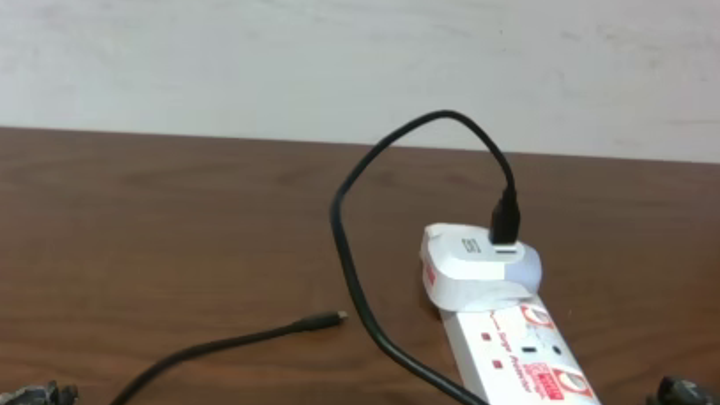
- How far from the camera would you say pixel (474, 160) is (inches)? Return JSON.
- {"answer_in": 24.1}
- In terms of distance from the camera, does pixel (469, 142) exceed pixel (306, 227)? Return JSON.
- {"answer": true}
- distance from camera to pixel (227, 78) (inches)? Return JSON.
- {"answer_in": 22.8}
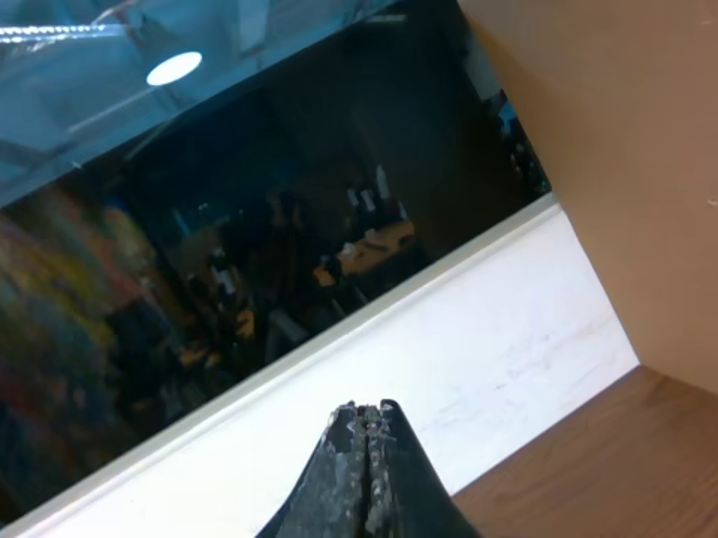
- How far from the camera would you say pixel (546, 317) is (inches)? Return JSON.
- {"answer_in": 35.4}
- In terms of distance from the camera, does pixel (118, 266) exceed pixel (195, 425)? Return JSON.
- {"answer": true}
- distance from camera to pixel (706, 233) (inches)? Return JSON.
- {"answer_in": 25.4}
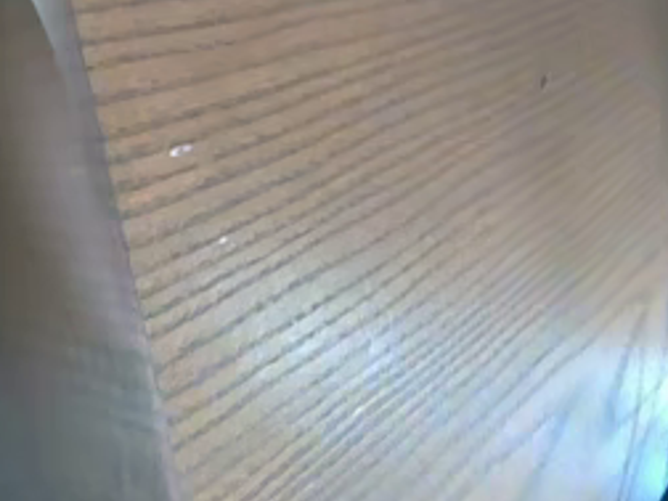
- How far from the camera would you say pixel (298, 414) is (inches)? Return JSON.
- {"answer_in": 6.2}
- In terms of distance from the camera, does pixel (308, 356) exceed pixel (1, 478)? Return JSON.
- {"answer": true}
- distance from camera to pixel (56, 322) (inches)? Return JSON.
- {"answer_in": 3.7}
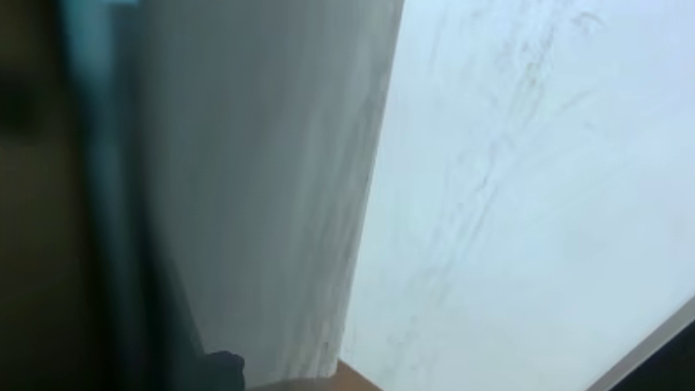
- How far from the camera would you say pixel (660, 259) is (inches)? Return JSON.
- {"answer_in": 20.3}
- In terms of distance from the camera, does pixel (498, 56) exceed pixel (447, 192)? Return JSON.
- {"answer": false}
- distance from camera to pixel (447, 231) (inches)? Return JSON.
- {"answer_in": 26.2}
